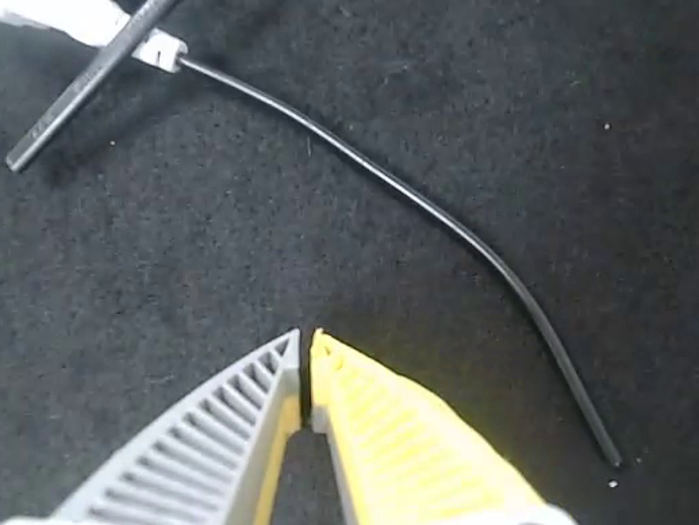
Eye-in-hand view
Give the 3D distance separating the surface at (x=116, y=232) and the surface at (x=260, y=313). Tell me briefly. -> The surface at (x=260, y=313) lies at a distance from the surface at (x=116, y=232) of about 3.7 cm.
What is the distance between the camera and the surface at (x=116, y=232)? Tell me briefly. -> From the lens, the surface at (x=116, y=232) is about 13.7 cm away.
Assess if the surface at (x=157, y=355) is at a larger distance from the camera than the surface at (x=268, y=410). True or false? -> True.
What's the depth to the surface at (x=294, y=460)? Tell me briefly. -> The surface at (x=294, y=460) lies at roughly 13.3 cm from the camera.
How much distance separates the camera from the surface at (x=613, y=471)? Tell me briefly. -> The surface at (x=613, y=471) is at a depth of 13.1 cm.
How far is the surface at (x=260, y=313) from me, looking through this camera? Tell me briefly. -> In camera coordinates, the surface at (x=260, y=313) has a depth of 13.5 cm.
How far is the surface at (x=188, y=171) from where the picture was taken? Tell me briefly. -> Along the camera's viewing axis, the surface at (x=188, y=171) is 13.7 cm out.
